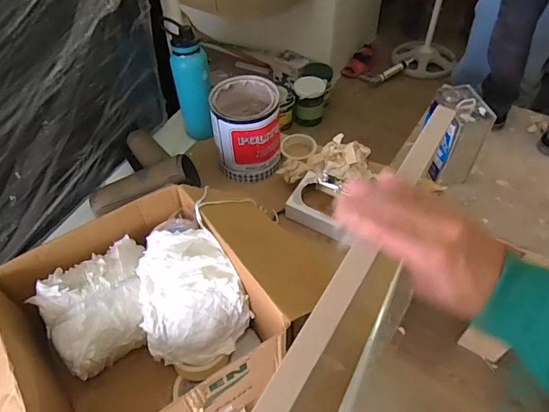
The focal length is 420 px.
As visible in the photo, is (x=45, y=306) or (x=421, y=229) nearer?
(x=421, y=229)

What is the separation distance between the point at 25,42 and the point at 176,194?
1.221 feet

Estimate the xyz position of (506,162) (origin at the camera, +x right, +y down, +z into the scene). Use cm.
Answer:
(71.0, -13.2, 128.7)

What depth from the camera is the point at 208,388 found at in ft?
1.865

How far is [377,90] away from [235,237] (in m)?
2.102

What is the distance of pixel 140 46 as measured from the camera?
3.211 ft

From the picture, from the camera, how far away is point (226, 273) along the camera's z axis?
69.1 cm

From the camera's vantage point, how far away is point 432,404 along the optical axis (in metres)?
1.393

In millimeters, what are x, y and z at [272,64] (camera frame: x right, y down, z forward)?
(-12, -868, 2585)

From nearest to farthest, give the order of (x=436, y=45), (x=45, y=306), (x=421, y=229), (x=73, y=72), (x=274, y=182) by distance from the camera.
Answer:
(x=421, y=229), (x=45, y=306), (x=73, y=72), (x=274, y=182), (x=436, y=45)

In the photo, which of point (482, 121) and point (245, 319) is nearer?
point (245, 319)

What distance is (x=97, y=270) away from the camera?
70.8 centimetres

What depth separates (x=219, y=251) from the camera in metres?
0.708

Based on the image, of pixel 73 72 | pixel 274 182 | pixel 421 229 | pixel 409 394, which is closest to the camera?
pixel 421 229

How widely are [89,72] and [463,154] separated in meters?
0.949

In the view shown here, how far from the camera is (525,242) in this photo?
1121 millimetres

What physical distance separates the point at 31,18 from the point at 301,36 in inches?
72.04

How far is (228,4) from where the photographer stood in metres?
2.051

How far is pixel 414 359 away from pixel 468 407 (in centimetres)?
21.3

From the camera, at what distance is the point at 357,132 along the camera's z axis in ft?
8.080

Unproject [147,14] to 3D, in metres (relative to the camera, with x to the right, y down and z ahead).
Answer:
(-0.289, -0.437, 0.959)

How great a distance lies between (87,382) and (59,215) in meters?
0.409

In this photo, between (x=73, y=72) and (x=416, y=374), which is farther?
(x=416, y=374)
